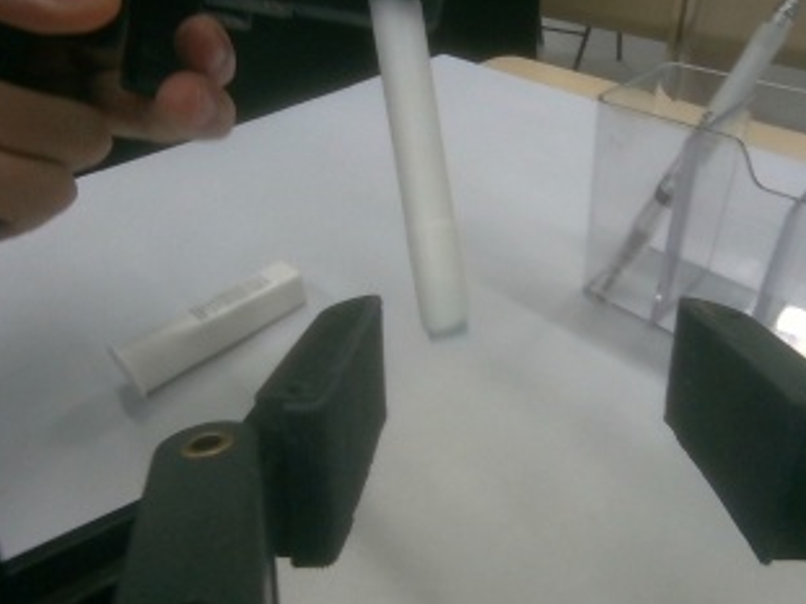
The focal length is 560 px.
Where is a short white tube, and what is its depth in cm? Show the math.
Position in the image: (206, 325)
Endpoints: (124, 376), (302, 279)
Apparent size = sqrt((302 - 124)^2 + (376 - 279)^2) = 203 px
Actual size: about 8.9 cm
Depth = focal length * actual size / apparent size = 560 * 8.9 / 203 = 24.6 cm
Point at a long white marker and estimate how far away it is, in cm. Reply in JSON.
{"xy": [421, 182], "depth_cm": 13.7}
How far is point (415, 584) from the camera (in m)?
0.185
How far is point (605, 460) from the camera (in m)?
0.218
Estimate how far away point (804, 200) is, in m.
0.192
